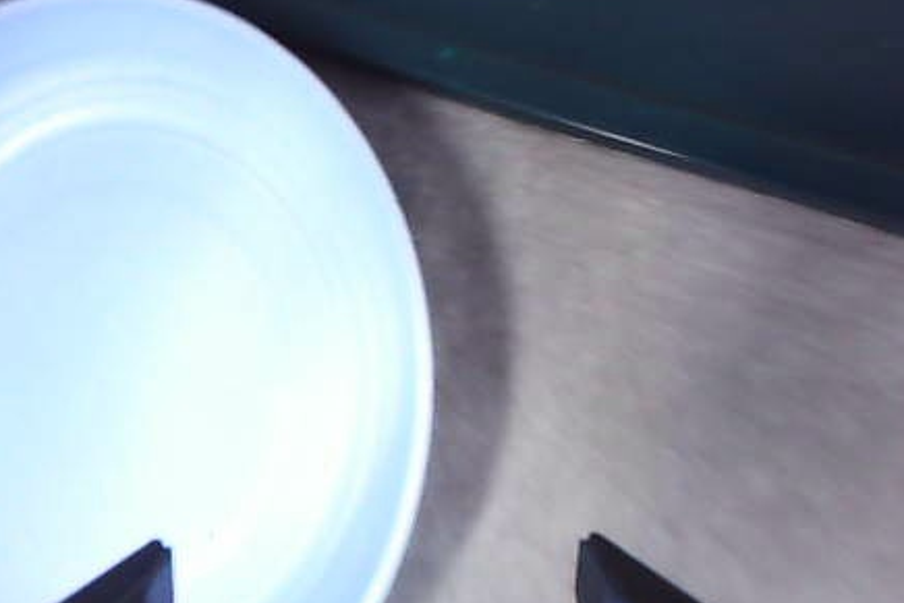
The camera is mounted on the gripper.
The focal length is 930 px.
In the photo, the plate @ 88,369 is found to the left of the gripper.
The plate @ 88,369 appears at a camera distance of 25.7 centimeters.
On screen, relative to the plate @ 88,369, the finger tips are lower.
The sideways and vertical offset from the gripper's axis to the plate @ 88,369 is 7.9 centimeters to the left and 2.7 centimeters down.
